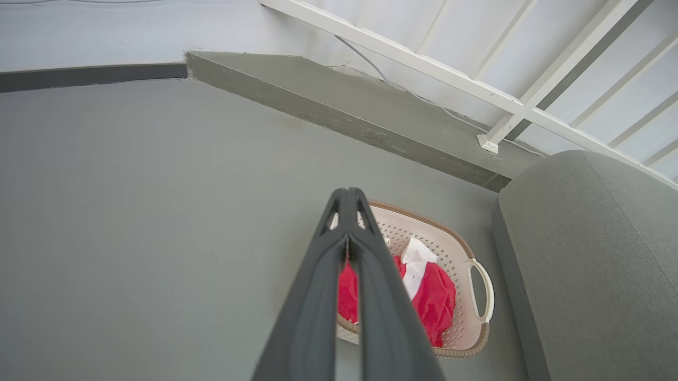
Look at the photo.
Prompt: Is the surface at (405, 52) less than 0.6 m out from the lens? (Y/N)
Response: N.

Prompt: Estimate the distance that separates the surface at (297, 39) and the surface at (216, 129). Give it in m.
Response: The real-world distance between the surface at (297, 39) and the surface at (216, 129) is approximately 0.420 m.

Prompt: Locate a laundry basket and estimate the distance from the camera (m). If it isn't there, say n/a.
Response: (479, 344), 0.359 m

